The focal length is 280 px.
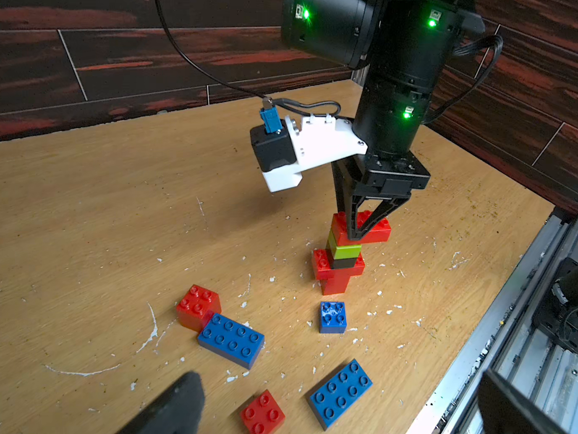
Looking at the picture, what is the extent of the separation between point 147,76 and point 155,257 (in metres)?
0.38

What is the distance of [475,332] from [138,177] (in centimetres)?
56.7

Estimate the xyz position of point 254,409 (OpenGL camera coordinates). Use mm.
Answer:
(-30, -172, -275)

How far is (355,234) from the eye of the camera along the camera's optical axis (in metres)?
0.30

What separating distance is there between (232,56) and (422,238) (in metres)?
0.57

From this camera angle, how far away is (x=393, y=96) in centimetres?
21.5

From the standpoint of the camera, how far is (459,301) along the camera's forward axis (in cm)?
39.0

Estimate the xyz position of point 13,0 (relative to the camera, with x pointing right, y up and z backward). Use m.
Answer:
(-0.373, 0.279, -0.464)

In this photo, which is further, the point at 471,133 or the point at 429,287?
the point at 471,133

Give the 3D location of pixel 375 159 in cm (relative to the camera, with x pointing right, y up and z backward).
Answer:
(7.9, 4.8, -24.4)

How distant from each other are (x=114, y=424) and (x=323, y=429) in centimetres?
19.4

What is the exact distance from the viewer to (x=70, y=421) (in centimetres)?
28.5

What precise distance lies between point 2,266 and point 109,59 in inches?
14.21

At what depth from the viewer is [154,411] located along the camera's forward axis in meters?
0.08

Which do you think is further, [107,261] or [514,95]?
[514,95]

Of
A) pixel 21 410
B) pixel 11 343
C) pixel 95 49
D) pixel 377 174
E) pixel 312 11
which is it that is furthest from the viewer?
pixel 95 49

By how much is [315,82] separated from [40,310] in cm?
80.1

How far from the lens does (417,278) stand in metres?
0.41

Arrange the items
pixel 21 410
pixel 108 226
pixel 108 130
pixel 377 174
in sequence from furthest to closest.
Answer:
pixel 108 130, pixel 108 226, pixel 21 410, pixel 377 174

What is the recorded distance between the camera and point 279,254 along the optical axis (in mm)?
424

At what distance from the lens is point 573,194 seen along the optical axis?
0.57 metres

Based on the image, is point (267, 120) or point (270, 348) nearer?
point (267, 120)

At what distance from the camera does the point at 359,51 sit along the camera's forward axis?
202 millimetres
